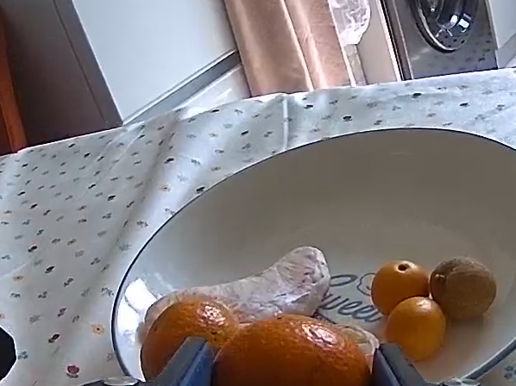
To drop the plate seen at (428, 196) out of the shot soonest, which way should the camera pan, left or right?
left
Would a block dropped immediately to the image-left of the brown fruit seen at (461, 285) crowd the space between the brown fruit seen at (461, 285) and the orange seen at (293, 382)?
yes
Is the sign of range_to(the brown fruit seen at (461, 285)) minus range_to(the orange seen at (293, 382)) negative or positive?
positive
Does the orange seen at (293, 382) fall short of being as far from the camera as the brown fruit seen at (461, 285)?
yes
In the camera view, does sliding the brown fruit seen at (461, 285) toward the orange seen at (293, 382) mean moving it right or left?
left
